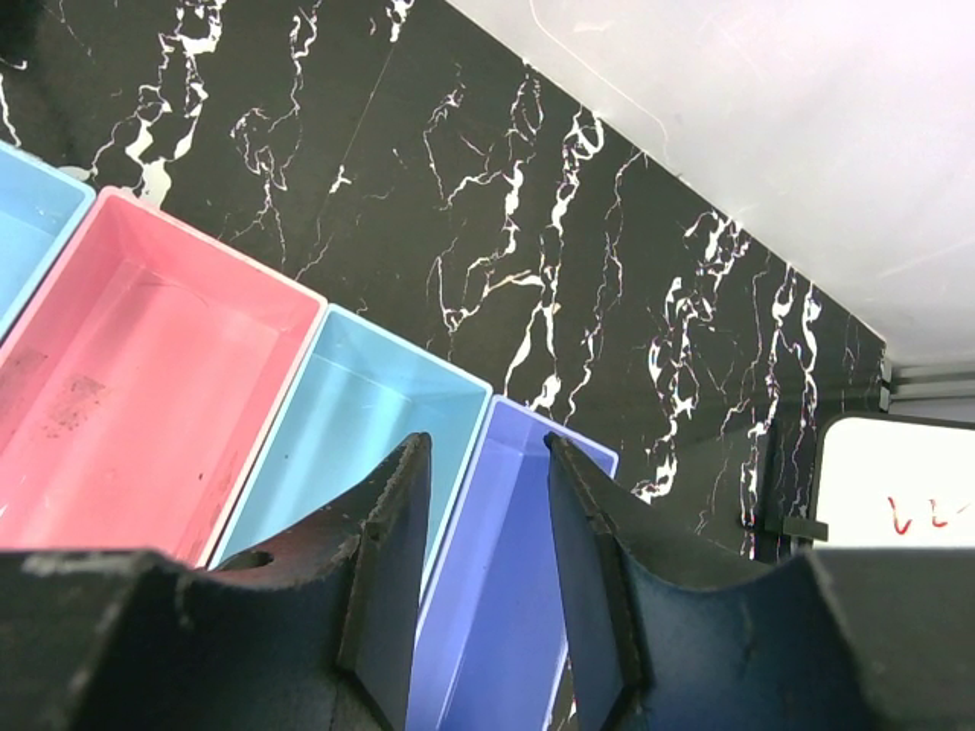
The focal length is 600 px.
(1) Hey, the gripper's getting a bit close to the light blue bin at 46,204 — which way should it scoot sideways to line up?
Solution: left
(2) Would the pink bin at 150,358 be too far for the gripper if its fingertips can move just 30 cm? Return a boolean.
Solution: false
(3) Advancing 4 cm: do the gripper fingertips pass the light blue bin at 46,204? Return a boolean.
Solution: false
